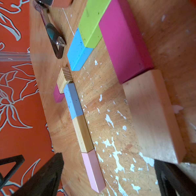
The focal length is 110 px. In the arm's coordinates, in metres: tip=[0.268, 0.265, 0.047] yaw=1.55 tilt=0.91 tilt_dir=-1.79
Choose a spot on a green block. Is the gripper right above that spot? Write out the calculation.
Green block: pixel (91, 23)
Where the gripper would land: (135, 140)
Offset right in the image ≈ -0.055 m
Offset up in the image ≈ 0.108 m
Image right, in the arm's axes = (cos(yaw), sin(yaw)) = (cos(1.55), sin(1.55)) = (0.021, 1.000)
Image up, in the arm's axes = (-sin(yaw), cos(yaw)) = (-1.000, 0.021)
Move = offset right * image right + offset up * image up = -0.055 * (0.021, 1.000) + 0.108 * (-1.000, 0.021) = (-0.109, -0.053) m
Target = tip + move = (0.268, 0.265) + (-0.109, -0.053) = (0.159, 0.212) m
Distance to move = sqrt((-0.109)^2 + (-0.053)^2) = 0.121 m
Lined up (within 0.02 m)? 0.121 >= 0.02, so no
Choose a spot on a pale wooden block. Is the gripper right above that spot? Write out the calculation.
Pale wooden block: pixel (150, 115)
Where the gripper would land: (135, 140)
Offset right in the image ≈ 0.020 m
Offset up in the image ≈ 0.040 m
Image right, in the arm's axes = (cos(yaw), sin(yaw)) = (cos(1.55), sin(1.55)) = (0.021, 1.000)
Image up, in the arm's axes = (-sin(yaw), cos(yaw)) = (-1.000, 0.021)
Move = offset right * image right + offset up * image up = 0.020 * (0.021, 1.000) + 0.040 * (-1.000, 0.021) = (-0.040, 0.021) m
Target = tip + move = (0.268, 0.265) + (-0.040, 0.021) = (0.228, 0.286) m
Distance to move = sqrt((-0.040)^2 + 0.021^2) = 0.045 m
Lined up (within 0.02 m)? 0.045 >= 0.02, so no
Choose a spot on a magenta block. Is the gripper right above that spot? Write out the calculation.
Magenta block: pixel (122, 42)
Where the gripper would land: (135, 140)
Offset right in the image ≈ -0.012 m
Offset up in the image ≈ 0.088 m
Image right, in the arm's axes = (cos(yaw), sin(yaw)) = (cos(1.55), sin(1.55)) = (0.021, 1.000)
Image up, in the arm's axes = (-sin(yaw), cos(yaw)) = (-1.000, 0.021)
Move = offset right * image right + offset up * image up = -0.012 * (0.021, 1.000) + 0.088 * (-1.000, 0.021) = (-0.088, -0.010) m
Target = tip + move = (0.268, 0.265) + (-0.088, -0.010) = (0.180, 0.255) m
Distance to move = sqrt((-0.088)^2 + (-0.010)^2) = 0.089 m
Lined up (within 0.02 m)? 0.089 >= 0.02, so no
